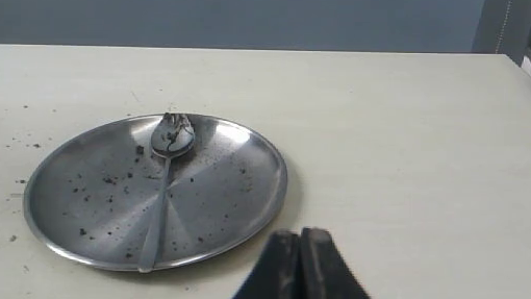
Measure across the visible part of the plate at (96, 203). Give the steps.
Actual span ~ 19.9 cm
Edge pixels: (25, 218), (285, 166)
Span in the image = sqrt((285 - 25)**2 + (218 - 166)**2) = 265 px
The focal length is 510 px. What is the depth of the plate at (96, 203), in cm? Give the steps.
Distance from the camera = focal length * actual span / span in the image = 510 * 19.9 / 265 = 38.3 cm
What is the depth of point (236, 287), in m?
0.354
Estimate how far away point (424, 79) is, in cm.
63.8
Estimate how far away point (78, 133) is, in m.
0.496
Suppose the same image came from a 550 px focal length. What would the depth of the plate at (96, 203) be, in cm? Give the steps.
Distance from the camera = focal length * actual span / span in the image = 550 * 19.9 / 265 = 41.3 cm
